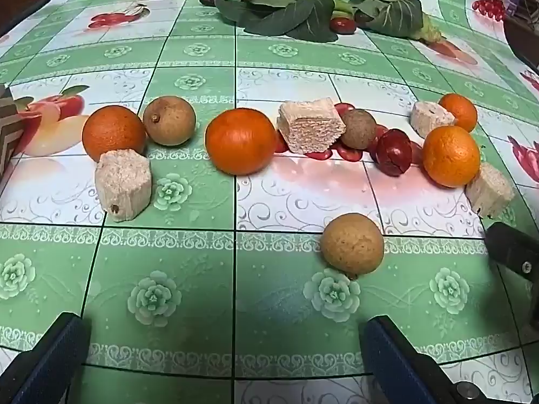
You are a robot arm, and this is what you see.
Scanning the image right to left, which of the kiwi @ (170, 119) or the glossy red fruit @ (392, 148) would the arm reach last?
the kiwi
Which of the glossy red fruit @ (392, 148) or the kiwi does not have the other one to its right, from the camera's view?
the glossy red fruit
